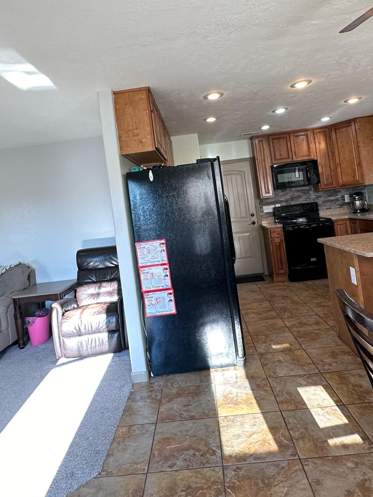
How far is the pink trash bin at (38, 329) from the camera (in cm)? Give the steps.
Edges: (37, 310), (37, 345)
Actual size ≈ 39.1 cm
Size in the image = 345 - 310 = 35 px
Focal length ≈ 360 px
Distance = focal length × actual size / size in the image = 360 × 39.1 / 35 = 402.2 cm
